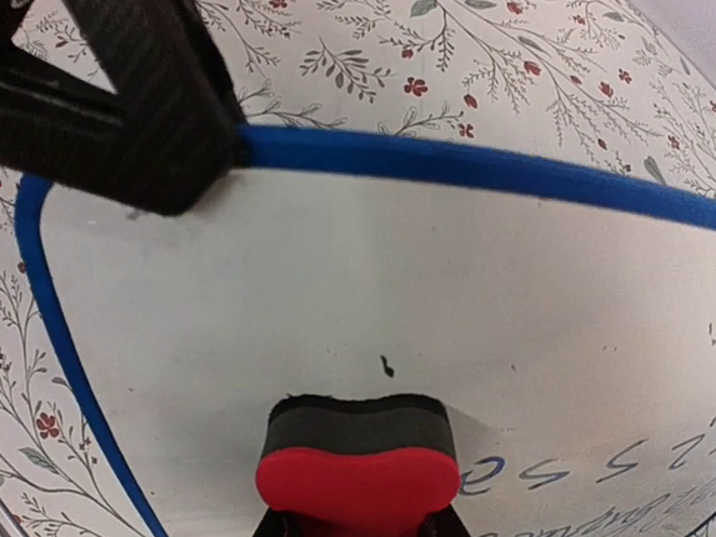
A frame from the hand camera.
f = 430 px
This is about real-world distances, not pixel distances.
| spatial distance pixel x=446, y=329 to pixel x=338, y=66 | 243 millimeters. |
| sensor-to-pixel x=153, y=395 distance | 83 millimeters. |
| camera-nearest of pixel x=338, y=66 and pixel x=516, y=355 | Pixel x=516, y=355. |
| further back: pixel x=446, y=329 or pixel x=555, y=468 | Pixel x=555, y=468. |
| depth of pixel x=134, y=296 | 69 millimeters. |
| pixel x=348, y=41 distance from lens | 273 millimeters. |
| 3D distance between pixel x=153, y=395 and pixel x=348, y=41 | 270 millimeters. |
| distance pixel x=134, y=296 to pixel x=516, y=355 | 73 millimeters. |
